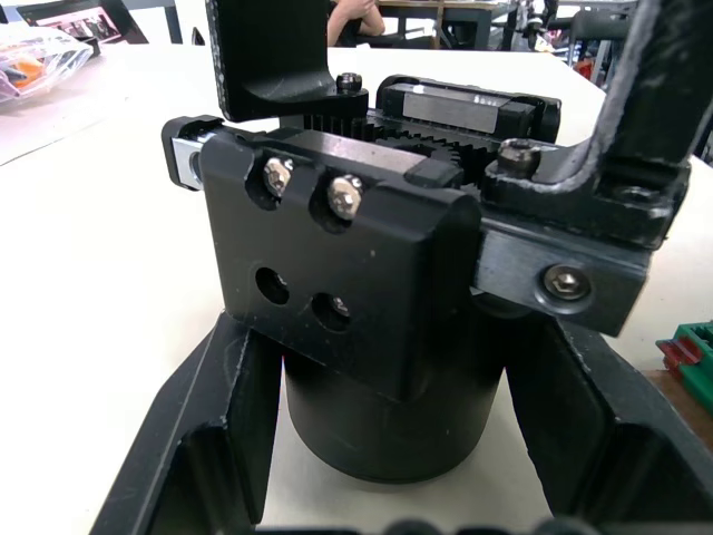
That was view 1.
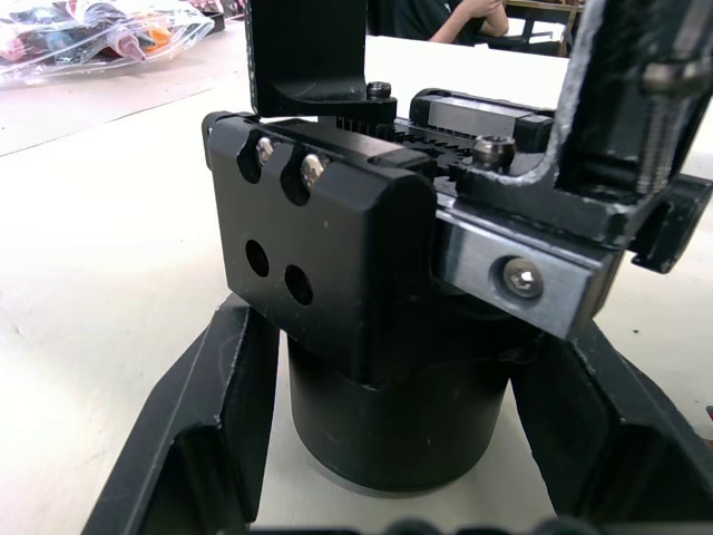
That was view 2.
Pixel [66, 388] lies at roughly 104 millimetres from the camera.
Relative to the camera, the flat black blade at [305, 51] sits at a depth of 79 millimetres.
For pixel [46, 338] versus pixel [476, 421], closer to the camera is pixel [476, 421].
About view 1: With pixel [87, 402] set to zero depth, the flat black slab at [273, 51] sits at -27 millimetres.
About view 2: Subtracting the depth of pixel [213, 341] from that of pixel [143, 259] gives 80 millimetres.
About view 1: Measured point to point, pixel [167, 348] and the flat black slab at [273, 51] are 81 millimetres apart.
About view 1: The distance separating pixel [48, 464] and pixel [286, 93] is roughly 89 millimetres.
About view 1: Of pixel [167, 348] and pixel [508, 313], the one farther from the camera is pixel [167, 348].
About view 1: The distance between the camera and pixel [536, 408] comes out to 74 millimetres.
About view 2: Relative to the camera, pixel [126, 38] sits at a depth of 363 millimetres.
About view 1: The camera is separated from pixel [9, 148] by 256 millimetres.
